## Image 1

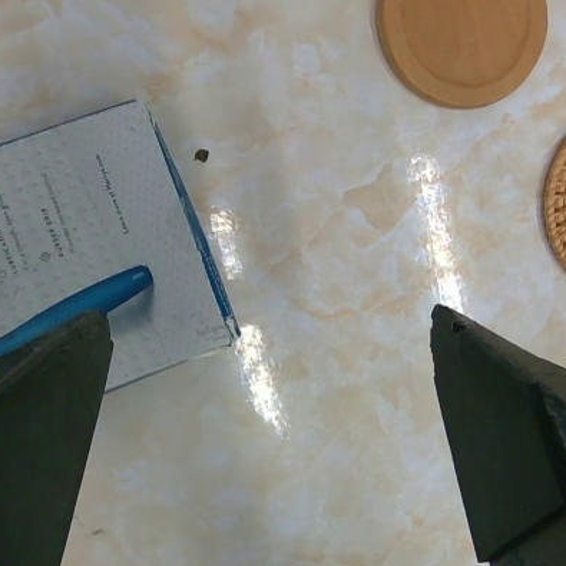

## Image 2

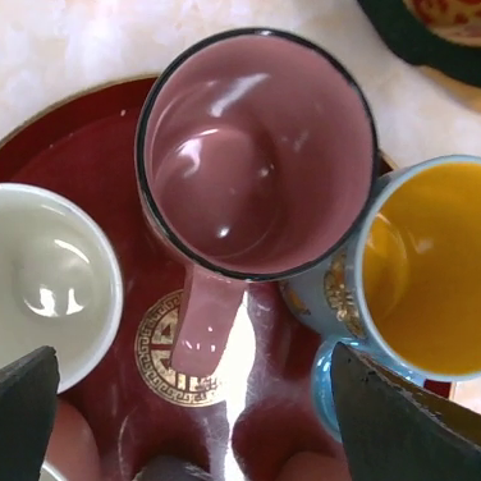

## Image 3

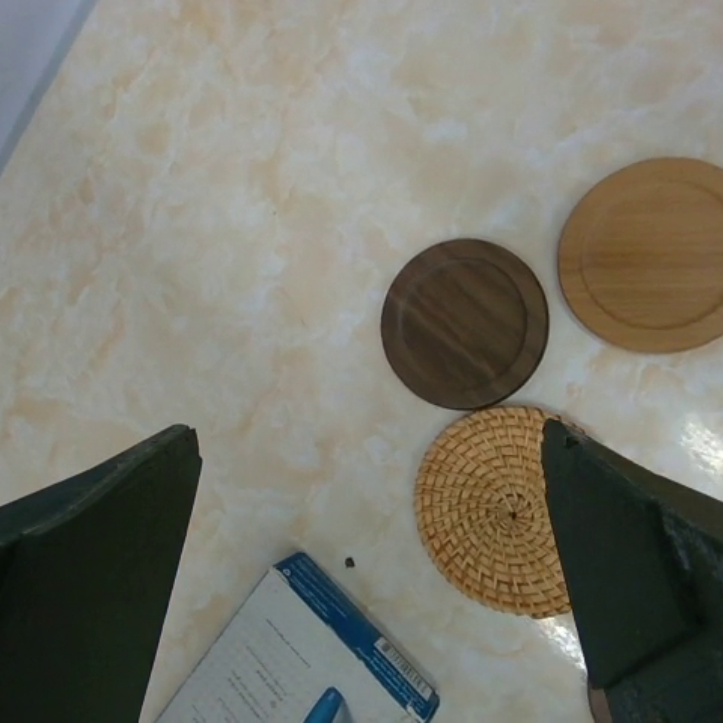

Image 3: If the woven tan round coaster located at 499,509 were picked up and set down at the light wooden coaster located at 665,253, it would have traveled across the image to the right.
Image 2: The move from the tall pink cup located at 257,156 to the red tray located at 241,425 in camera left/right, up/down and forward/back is 0.9 centimeters to the left, 15.7 centimeters down and 1.4 centimeters forward.
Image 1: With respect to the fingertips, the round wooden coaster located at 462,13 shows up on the right side of the frame.
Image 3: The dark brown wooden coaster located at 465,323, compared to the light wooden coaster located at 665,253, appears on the left side in the image.
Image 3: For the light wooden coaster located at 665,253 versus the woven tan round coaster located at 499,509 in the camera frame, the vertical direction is up.
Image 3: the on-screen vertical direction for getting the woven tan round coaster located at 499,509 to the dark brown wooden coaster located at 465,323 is up
